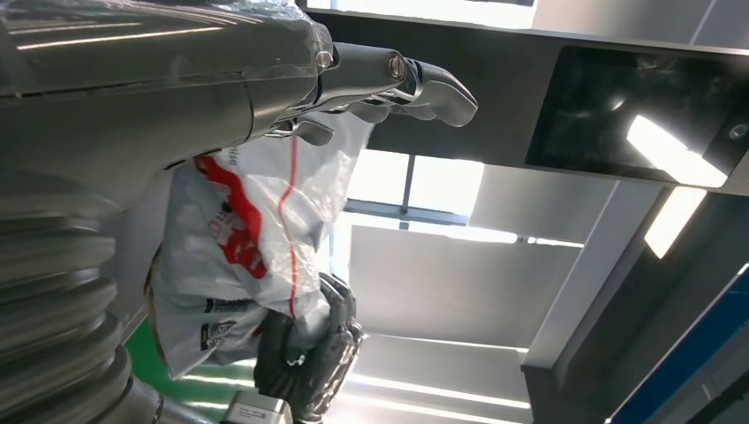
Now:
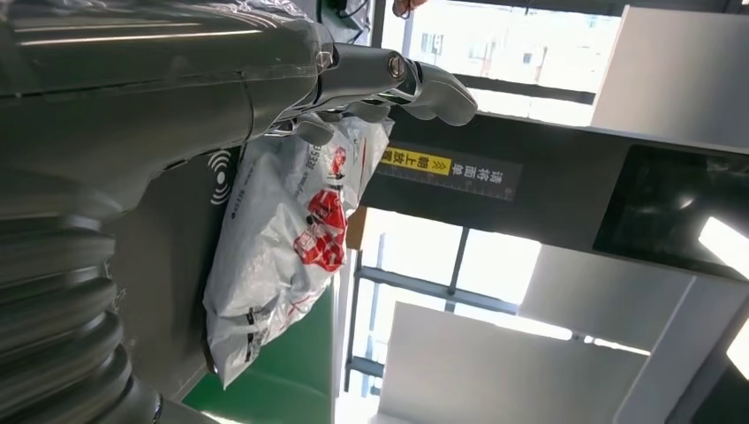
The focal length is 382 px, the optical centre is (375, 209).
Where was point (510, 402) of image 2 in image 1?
[465, 303]
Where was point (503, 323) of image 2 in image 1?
[455, 235]
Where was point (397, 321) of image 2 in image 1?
[354, 243]
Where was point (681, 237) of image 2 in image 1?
[609, 142]
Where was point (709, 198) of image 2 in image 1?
[638, 98]
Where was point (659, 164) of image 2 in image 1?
[591, 66]
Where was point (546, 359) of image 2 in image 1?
[494, 262]
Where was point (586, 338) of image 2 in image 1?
[530, 239]
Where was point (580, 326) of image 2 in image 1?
[524, 229]
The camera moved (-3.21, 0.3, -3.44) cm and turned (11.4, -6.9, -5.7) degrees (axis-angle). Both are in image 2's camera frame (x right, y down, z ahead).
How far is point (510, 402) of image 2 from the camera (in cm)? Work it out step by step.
In image 1: (465, 303)
Lens distortion: small
Corrected for the turn = (465, 303) rotated by (-11.4, 6.9, 5.7) degrees = (509, 407)
Disparity in y = 407 - 402 = 5 px, too small to triangulate
Depth by eye ~ 258.0 cm
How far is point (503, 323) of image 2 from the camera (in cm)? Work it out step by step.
In image 1: (455, 235)
Lens distortion: small
Corrected for the turn = (455, 235) rotated by (-11.4, 6.9, 5.7) degrees = (501, 327)
Disparity in y = 327 - 323 = 4 px, too small to triangulate
Depth by eye ~ 244.8 cm
